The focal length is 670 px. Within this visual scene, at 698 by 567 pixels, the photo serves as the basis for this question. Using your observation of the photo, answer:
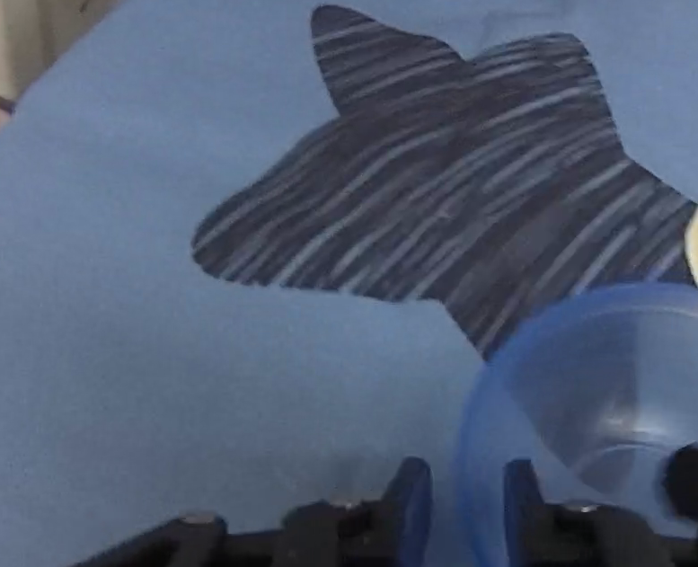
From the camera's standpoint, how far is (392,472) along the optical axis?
0.17 m

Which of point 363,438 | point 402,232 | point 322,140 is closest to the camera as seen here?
point 363,438

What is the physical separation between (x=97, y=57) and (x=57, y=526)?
0.612 ft

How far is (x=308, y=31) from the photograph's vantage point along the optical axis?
283mm

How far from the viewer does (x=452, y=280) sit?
0.703 ft

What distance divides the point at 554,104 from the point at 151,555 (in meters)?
0.26

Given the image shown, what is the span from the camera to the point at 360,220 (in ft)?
0.73

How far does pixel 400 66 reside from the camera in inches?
10.91

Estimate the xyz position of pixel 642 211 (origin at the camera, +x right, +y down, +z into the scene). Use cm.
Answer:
(11.6, -3.0, 24.9)

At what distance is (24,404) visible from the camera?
17.1cm

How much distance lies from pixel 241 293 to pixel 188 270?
0.062 ft

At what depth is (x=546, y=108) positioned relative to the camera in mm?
278

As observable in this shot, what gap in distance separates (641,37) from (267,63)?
0.704 feet

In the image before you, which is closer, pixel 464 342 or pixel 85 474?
pixel 85 474

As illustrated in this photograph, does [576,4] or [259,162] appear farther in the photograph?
[576,4]

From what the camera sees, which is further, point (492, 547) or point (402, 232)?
point (402, 232)

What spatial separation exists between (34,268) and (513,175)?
6.86 inches

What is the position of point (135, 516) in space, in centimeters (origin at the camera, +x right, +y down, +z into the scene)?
(-5.7, 5.8, 15.9)

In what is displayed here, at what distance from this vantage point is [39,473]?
0.527 ft

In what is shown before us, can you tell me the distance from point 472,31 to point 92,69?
176 mm

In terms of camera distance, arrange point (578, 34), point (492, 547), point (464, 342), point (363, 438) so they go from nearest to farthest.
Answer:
1. point (492, 547)
2. point (363, 438)
3. point (464, 342)
4. point (578, 34)

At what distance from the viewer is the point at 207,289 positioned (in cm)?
20.0

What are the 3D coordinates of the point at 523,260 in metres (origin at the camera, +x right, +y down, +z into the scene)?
(0.059, -0.008, 0.224)
